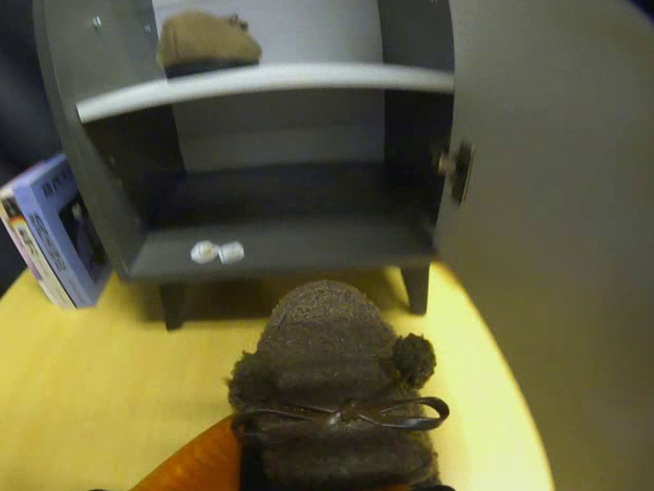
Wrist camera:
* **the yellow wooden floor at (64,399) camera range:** 29.3 cm
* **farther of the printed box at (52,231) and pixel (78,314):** pixel (78,314)
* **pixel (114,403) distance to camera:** 30.3 cm
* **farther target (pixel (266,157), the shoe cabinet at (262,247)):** pixel (266,157)
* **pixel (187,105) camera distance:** 50.0 cm
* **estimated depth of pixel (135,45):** 33.1 cm
